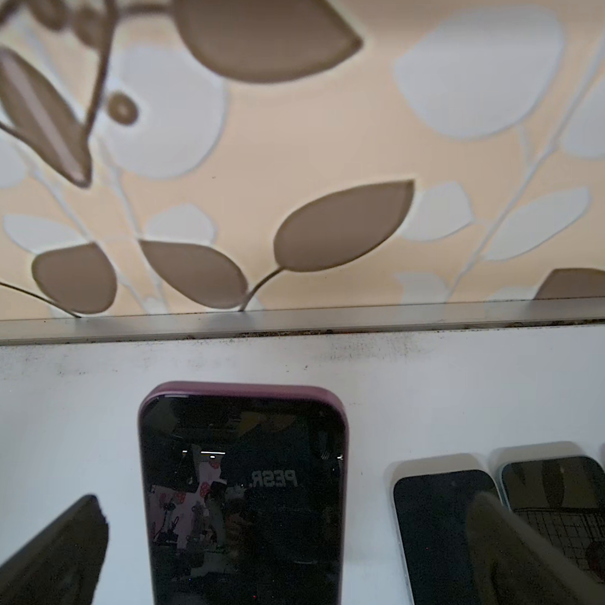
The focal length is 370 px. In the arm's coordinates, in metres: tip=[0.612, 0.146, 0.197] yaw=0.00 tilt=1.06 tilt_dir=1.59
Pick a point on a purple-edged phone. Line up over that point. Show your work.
Purple-edged phone: pixel (242, 450)
Spot straight below the gripper: (287, 528)
Offset right in the image ≈ -0.014 m
Offset up in the image ≈ 0.020 m
Image right, in the arm's axes = (cos(yaw), sin(yaw)) = (cos(0.00), sin(0.00)) = (1.000, 0.000)
Image up, in the arm's axes = (-sin(yaw), cos(yaw)) = (0.000, 1.000)
Move = offset right * image right + offset up * image up = -0.014 * (1.000, 0.000) + 0.020 * (0.000, 1.000) = (-0.014, 0.020) m
Target = tip + move = (0.612, 0.146) + (-0.014, 0.020) = (0.598, 0.166) m
Distance to move = sqrt((-0.014)^2 + 0.020^2) = 0.024 m
Lined up before the move (within 0.02 m)? 0.024 >= 0.02, so no
